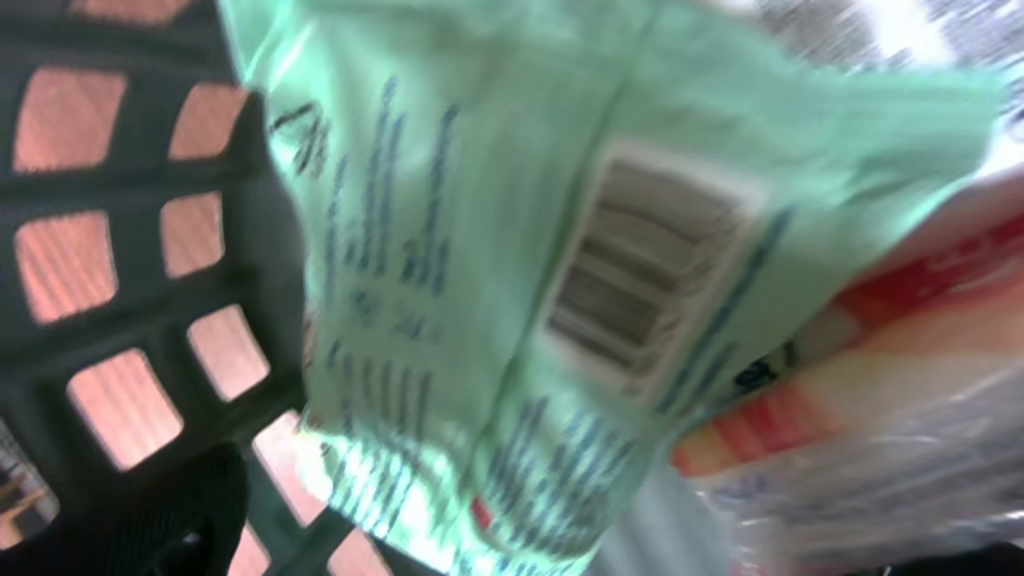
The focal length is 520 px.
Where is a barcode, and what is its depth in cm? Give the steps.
Location: (645, 266)
Edge pixels: (580, 240), (706, 295)
Apparent size = √((706 - 580)² + (295 - 240)²) = 137 px
Real size ≈ 1.5 cm
Depth = focal length × real size / apparent size = 520 × 1.5 / 137 = 5.7 cm
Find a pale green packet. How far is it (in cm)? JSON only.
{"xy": [599, 191], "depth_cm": 5.5}
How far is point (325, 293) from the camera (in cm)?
7.7
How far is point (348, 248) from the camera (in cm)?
7.1
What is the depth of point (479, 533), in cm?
9.3
